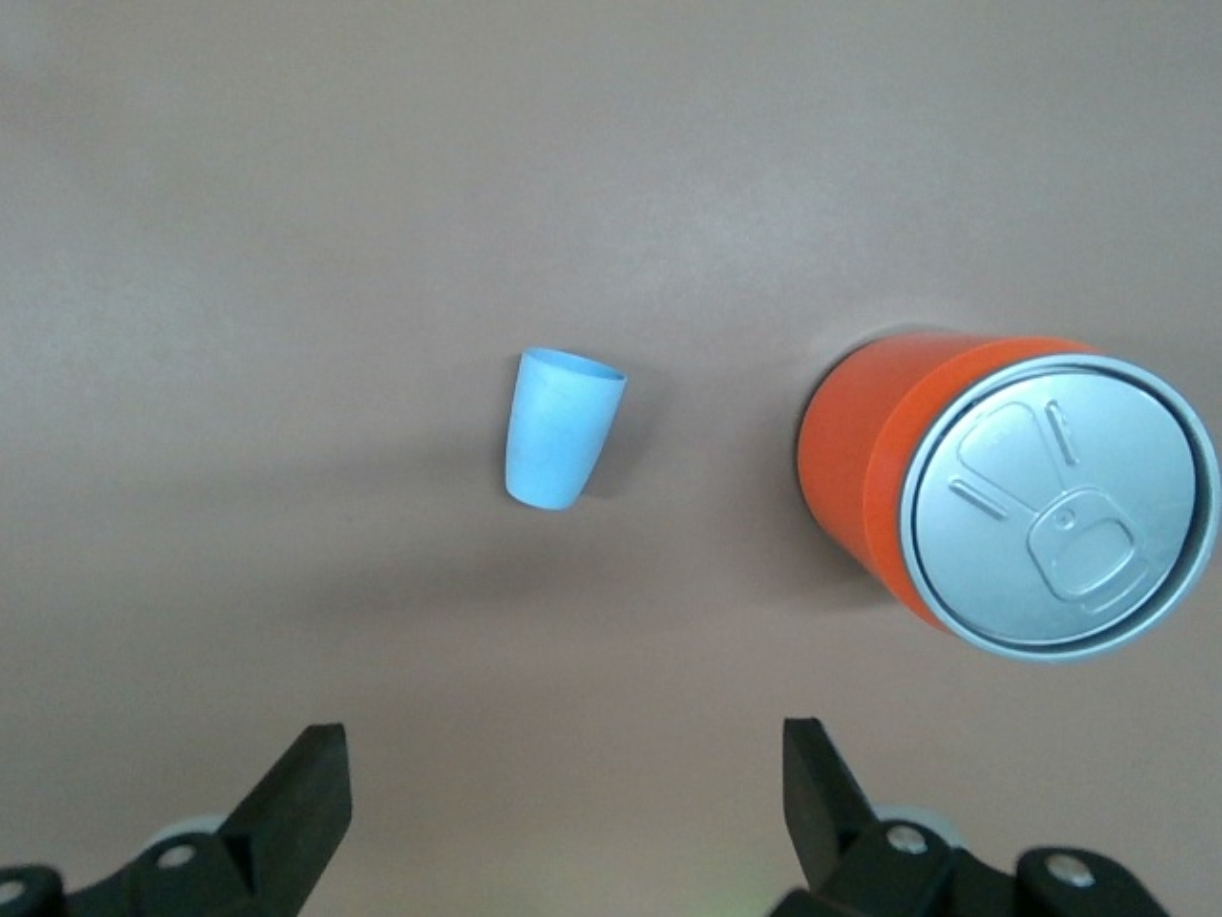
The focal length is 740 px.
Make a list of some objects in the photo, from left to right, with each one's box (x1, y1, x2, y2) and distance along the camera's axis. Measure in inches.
light blue plastic cup: [506, 348, 626, 510], 20.1 in
orange soda can: [796, 332, 1220, 661], 14.9 in

